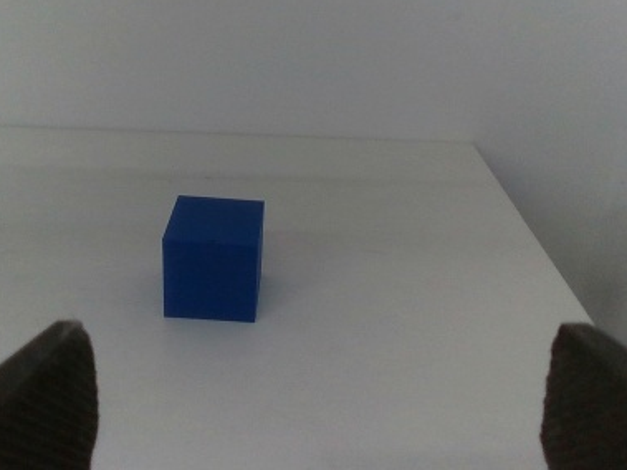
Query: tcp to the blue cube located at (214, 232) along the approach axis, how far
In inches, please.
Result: ~10.5 inches
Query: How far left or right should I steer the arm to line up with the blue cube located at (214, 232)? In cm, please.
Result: Left by 4.7 centimetres
